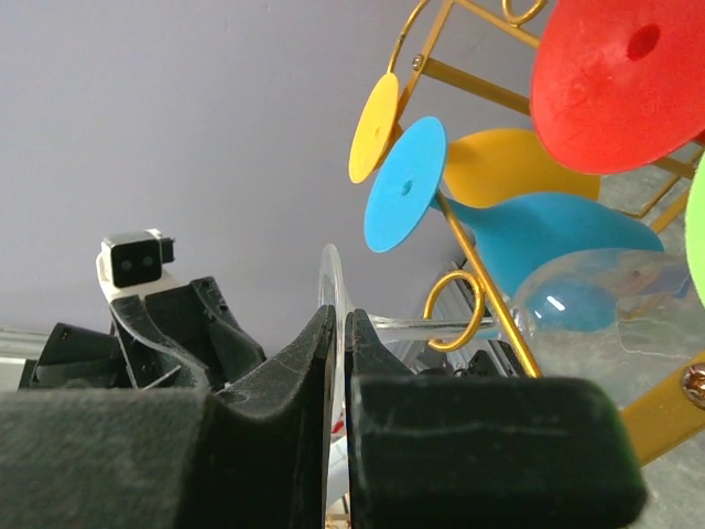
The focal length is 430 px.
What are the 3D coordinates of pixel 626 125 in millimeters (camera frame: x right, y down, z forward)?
(73, -37, 117)

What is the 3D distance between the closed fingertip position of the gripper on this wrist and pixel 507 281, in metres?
0.135

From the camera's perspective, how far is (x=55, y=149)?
0.558 m

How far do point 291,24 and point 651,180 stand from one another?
17.79 inches

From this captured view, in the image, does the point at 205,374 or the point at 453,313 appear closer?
the point at 205,374

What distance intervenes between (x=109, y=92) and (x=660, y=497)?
743 mm

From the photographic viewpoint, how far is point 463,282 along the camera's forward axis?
2.494 feet

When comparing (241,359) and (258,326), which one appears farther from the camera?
(258,326)

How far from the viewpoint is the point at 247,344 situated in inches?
12.89

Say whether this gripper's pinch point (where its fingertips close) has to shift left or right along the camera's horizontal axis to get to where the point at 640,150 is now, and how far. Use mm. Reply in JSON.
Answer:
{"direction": "right", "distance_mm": 76}

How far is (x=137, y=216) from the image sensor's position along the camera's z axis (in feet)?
2.092

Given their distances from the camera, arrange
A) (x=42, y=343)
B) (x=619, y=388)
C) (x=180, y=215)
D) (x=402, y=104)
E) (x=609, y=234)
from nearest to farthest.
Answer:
(x=619, y=388)
(x=609, y=234)
(x=402, y=104)
(x=180, y=215)
(x=42, y=343)

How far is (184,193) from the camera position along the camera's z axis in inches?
24.77

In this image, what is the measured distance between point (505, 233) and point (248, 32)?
0.439m

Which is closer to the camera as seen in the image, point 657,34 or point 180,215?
point 657,34

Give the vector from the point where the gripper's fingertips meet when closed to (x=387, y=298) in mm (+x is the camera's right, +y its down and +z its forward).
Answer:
(54, 54, 684)

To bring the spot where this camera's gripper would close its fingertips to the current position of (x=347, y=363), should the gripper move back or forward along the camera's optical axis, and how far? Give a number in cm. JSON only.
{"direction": "back", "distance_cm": 5.5}

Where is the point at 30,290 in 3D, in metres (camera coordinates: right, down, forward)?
(-0.525, 0.046, 0.680)

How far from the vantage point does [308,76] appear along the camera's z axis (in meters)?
0.565

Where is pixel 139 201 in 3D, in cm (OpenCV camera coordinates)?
(-32.1, -8.7, 62.3)

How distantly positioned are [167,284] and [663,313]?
36.9cm

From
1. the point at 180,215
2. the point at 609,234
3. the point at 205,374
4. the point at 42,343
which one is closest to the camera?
the point at 609,234

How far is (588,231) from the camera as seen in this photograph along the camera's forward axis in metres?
0.239

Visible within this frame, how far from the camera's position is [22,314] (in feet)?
2.315

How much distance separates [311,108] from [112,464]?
60.5cm

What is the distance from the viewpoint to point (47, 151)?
55.8cm
